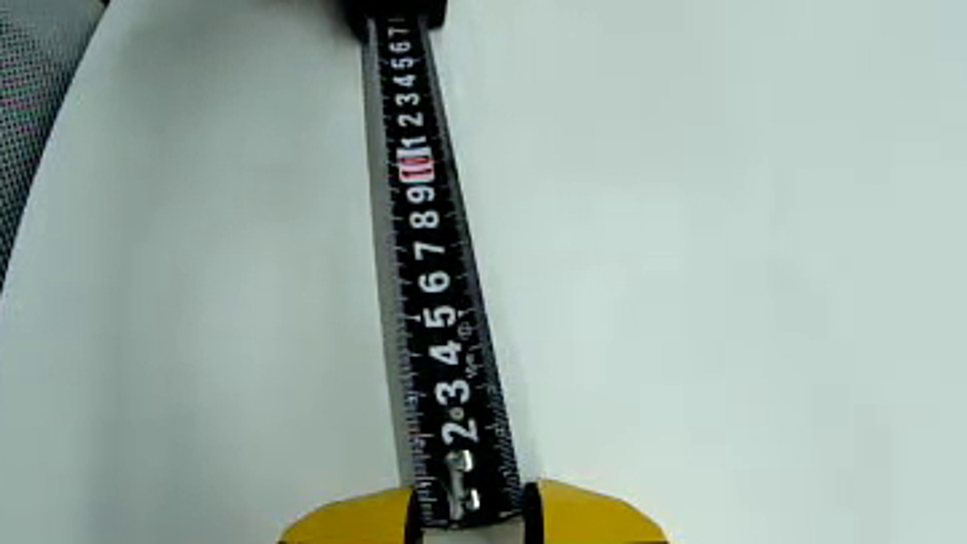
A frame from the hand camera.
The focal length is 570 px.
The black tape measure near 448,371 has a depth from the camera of 13.4 cm.
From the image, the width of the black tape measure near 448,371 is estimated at 2.3 cm.
